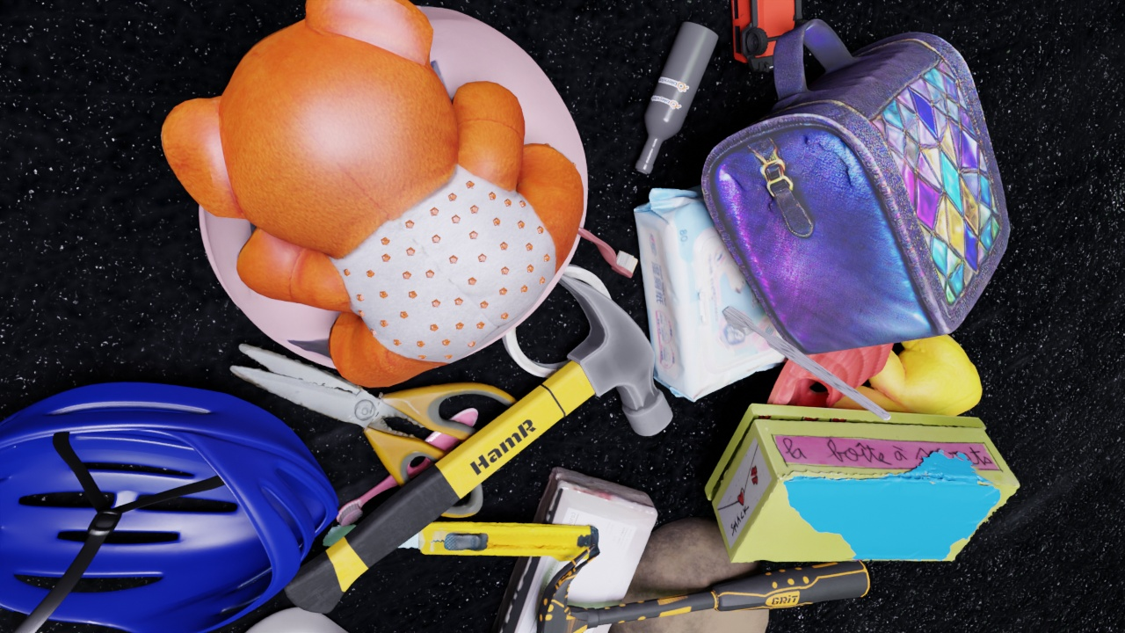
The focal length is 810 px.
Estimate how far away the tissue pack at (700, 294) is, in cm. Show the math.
Opposite edges: (650, 191), (732, 384)
True span across the line of sight ~ 17.0 cm
Apparent span = sqrt((732 - 650)**2 + (384 - 191)**2) = 210 px
Depth = focal length * true span / apparent span = 810 * 17.0 / 210 = 65.6 cm
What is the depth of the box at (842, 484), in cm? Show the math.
Opposite edges: (705, 486), (1019, 486)
True span across the line of sight ~ 26.6 cm
Apparent span = 1019 - 705 = 314 px
Depth = focal length * true span / apparent span = 810 * 26.6 / 314 = 68.6 cm
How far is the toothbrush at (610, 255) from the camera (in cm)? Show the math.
Opposite edges: (578, 233), (636, 266)
True span across the line of sight ~ 4.7 cm
Apparent span = sqrt((636 - 578)**2 + (266 - 233)**2) = 67 px
Depth = focal length * true span / apparent span = 810 * 4.7 / 67 = 56.8 cm
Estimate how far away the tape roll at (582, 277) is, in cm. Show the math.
Opposite edges: (599, 277), (518, 366)
True span across the line of sight ~ 9.5 cm
Apparent span = sqrt((599 - 518)**2 + (366 - 277)**2) = 120 px
Depth = focal length * true span / apparent span = 810 * 9.5 / 120 = 64.1 cm
